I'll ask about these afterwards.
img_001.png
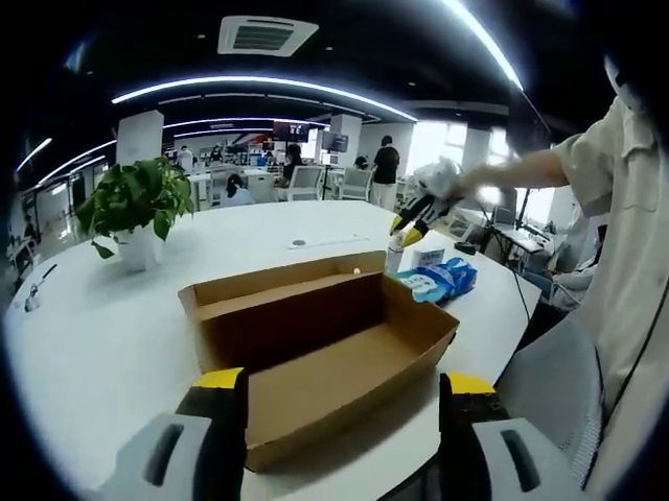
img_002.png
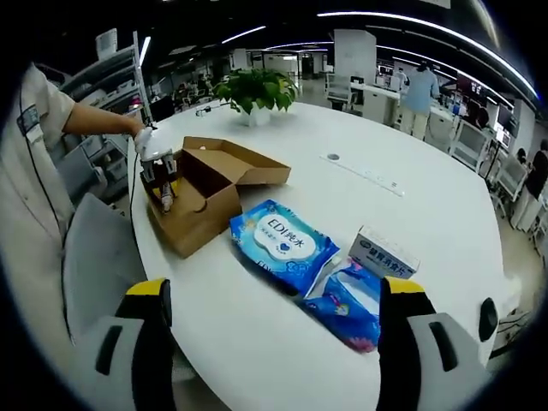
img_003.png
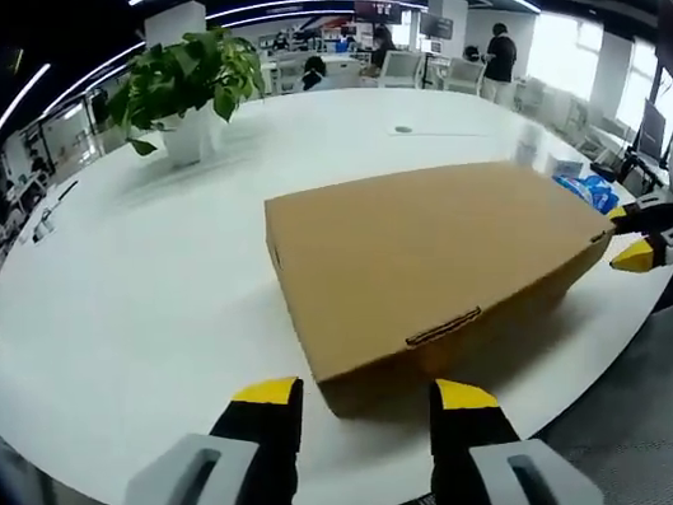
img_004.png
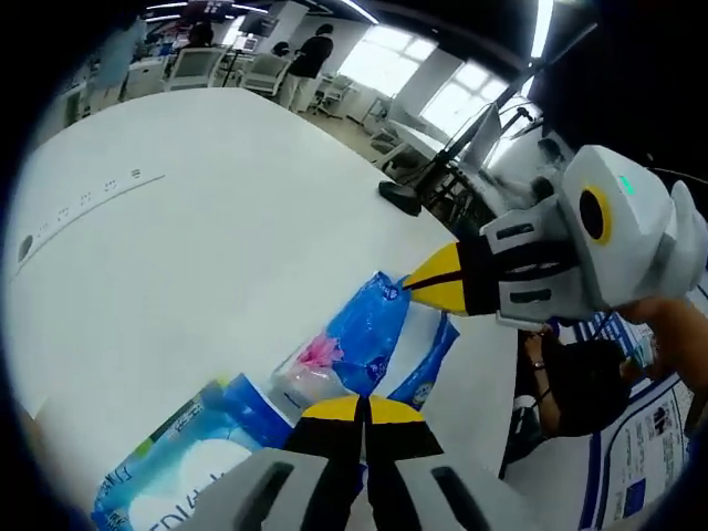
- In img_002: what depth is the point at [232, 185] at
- 0.318 metres
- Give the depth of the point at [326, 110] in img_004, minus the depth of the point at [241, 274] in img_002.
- 2.804 metres
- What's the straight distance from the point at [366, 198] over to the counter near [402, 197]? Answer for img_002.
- 0.115 metres
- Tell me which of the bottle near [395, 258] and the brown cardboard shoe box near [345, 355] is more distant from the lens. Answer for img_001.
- The bottle
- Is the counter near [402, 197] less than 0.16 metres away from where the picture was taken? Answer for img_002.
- No
